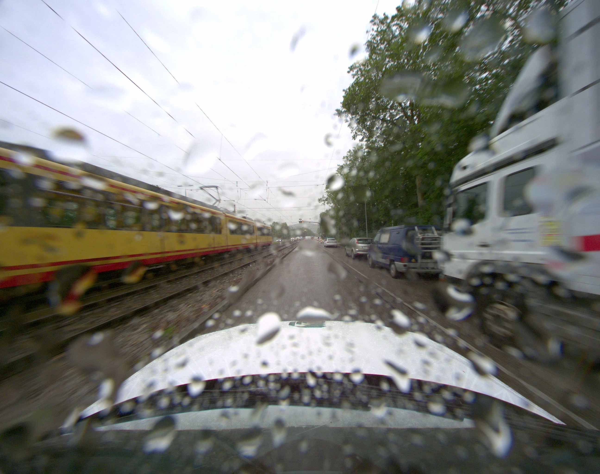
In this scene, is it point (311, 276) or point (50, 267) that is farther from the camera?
point (311, 276)

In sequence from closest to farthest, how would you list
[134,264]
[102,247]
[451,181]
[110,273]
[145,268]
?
1. [451,181]
2. [102,247]
3. [110,273]
4. [134,264]
5. [145,268]

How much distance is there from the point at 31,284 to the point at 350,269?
9964mm

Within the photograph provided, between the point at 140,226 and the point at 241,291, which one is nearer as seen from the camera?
the point at 241,291

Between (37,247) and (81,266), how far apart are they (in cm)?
102

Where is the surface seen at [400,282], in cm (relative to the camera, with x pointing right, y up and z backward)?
(321, -153, -751)

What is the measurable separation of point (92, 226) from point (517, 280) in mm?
9407

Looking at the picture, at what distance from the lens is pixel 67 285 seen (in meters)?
6.03

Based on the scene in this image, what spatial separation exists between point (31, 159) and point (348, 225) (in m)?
41.6

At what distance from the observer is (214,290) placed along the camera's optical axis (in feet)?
20.8

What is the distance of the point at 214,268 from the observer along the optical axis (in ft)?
37.6

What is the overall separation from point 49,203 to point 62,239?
0.90 meters

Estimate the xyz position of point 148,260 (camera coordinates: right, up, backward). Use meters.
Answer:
(-5.89, -0.91, -8.51)

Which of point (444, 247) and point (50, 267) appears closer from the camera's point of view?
point (444, 247)

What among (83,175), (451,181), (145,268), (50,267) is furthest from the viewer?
(145,268)

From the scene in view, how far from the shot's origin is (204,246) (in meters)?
13.1

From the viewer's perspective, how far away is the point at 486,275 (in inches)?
147

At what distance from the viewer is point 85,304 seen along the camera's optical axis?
5.64m

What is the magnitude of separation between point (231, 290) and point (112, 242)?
4.28 metres

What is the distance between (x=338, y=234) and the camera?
73002 mm

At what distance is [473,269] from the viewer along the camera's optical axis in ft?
12.0

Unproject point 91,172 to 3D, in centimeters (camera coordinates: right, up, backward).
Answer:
(-615, 180, -648)

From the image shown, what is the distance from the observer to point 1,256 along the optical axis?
4.63 meters
